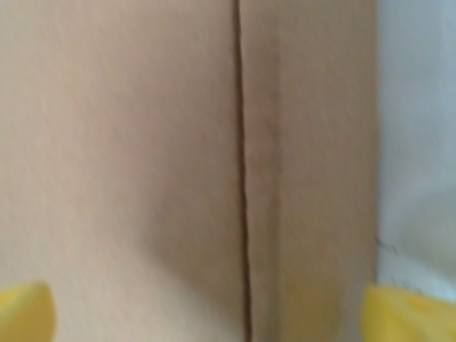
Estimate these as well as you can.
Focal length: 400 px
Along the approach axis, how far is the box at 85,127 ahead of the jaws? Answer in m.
0.040
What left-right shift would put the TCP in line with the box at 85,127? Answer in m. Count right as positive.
-0.036
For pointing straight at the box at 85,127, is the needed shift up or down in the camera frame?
up
